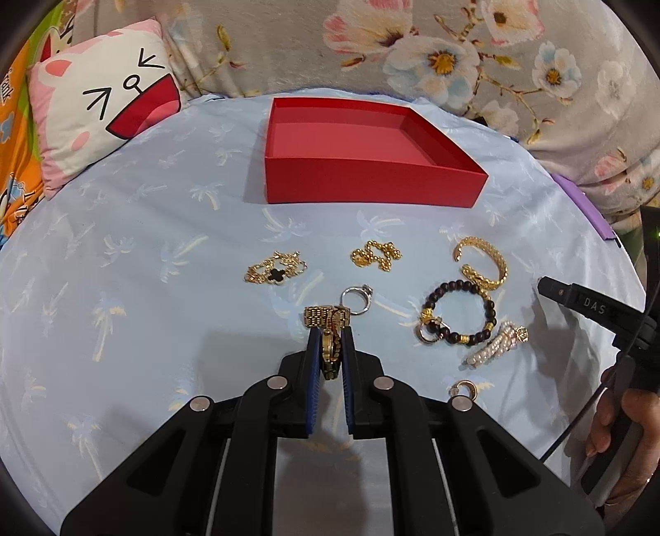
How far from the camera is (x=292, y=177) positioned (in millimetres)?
213

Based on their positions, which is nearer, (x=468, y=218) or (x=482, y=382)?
(x=482, y=382)

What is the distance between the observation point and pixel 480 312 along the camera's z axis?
0.577ft

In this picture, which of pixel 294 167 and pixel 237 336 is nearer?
pixel 237 336

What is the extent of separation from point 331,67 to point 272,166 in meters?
0.424

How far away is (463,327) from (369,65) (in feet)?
1.803

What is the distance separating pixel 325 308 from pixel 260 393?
3.84 inches

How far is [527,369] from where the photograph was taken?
5.63 inches

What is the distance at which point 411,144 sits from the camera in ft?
1.217

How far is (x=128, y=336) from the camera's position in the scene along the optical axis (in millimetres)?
130

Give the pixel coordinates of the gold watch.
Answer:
(327, 330)

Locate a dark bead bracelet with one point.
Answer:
(458, 313)

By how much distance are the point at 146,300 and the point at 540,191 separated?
0.627 meters

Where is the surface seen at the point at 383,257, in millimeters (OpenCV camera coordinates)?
(43, -8, 203)

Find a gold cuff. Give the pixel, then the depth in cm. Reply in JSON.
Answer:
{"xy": [482, 264], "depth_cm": 21.2}

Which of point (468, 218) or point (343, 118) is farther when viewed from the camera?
point (343, 118)

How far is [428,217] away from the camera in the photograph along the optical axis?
0.807ft

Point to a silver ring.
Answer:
(357, 298)

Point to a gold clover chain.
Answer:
(275, 270)

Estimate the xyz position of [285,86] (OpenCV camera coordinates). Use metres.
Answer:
(-0.103, -0.420, 0.473)

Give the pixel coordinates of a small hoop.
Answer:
(463, 390)

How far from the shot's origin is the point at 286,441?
11.0cm

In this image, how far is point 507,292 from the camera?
0.630 feet
